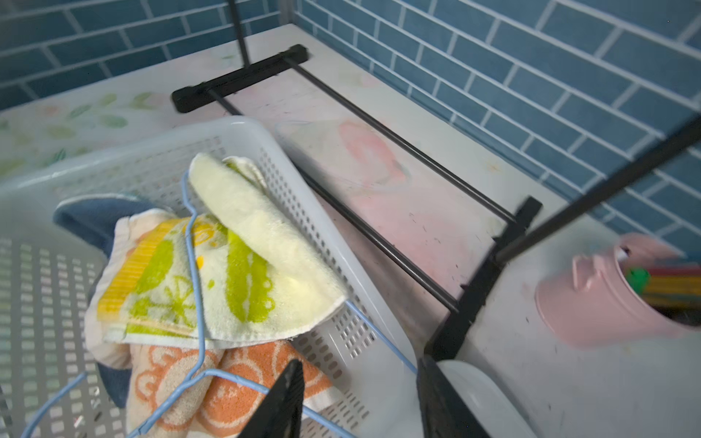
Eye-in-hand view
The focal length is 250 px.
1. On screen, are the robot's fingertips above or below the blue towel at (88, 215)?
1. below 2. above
1. below
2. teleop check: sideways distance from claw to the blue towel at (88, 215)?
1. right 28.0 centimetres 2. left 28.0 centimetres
2. left 28.0 centimetres
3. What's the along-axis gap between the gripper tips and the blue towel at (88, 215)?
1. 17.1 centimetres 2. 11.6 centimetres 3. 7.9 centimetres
1. 17.1 centimetres
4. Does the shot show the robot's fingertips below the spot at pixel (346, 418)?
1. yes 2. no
2. no
